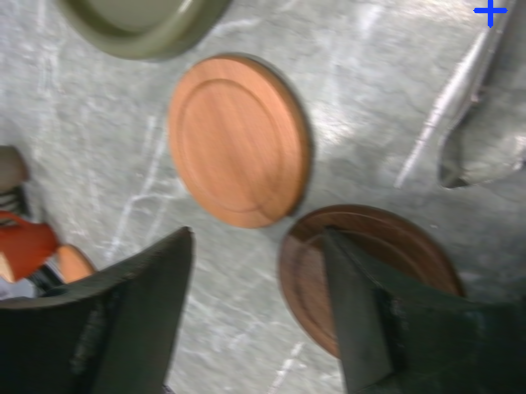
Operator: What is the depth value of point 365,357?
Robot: 8.4cm
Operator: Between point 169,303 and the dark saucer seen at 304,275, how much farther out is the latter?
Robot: 5.2cm
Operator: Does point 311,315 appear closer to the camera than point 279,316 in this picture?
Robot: Yes
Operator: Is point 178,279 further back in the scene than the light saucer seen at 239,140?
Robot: No
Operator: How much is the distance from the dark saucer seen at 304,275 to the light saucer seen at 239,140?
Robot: 7.6cm
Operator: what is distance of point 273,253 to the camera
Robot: 18.5cm
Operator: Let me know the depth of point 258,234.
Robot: 18.6cm
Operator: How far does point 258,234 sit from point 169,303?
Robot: 7.9cm
